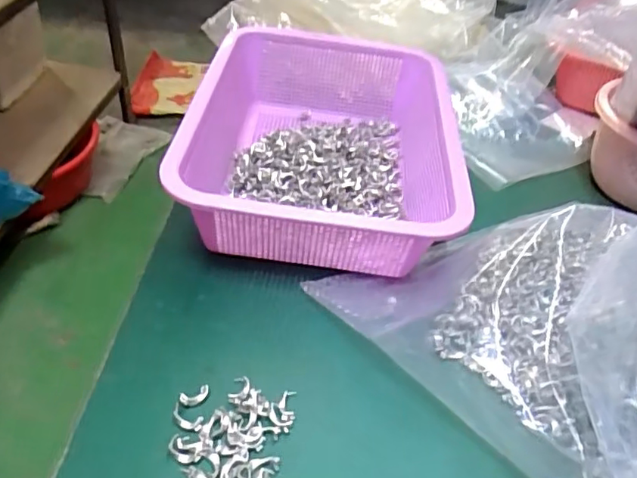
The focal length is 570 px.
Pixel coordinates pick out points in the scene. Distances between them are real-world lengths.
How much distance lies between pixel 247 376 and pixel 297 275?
0.328 ft

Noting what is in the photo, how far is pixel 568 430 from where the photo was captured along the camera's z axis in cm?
36.2

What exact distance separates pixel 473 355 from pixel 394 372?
0.068 m

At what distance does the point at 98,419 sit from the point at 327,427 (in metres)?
0.138

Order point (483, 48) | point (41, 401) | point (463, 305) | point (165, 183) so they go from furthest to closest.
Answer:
1. point (41, 401)
2. point (483, 48)
3. point (463, 305)
4. point (165, 183)

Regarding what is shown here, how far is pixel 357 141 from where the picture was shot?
57.0 centimetres

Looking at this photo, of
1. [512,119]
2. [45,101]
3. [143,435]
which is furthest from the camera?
[45,101]

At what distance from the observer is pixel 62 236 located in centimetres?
142.5

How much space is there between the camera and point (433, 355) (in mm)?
399

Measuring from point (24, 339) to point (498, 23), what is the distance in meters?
1.073

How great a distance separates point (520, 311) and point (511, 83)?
332mm

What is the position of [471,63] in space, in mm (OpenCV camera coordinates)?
(175, -201, 658)

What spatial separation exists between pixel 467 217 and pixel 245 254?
0.169 m

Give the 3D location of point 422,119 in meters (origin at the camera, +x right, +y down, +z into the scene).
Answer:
(0.103, -0.119, 0.571)

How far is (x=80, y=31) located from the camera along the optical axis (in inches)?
80.83

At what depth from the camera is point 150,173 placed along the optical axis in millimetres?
1607

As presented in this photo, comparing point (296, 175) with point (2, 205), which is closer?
point (296, 175)

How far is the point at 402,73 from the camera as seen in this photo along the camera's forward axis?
59.9cm

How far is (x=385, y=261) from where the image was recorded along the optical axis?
0.435 m

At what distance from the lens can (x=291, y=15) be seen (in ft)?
2.191

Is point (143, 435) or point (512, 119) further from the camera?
point (512, 119)

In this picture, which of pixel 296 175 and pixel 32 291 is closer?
pixel 296 175

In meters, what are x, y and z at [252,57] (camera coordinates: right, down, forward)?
(-0.069, -0.188, 0.587)
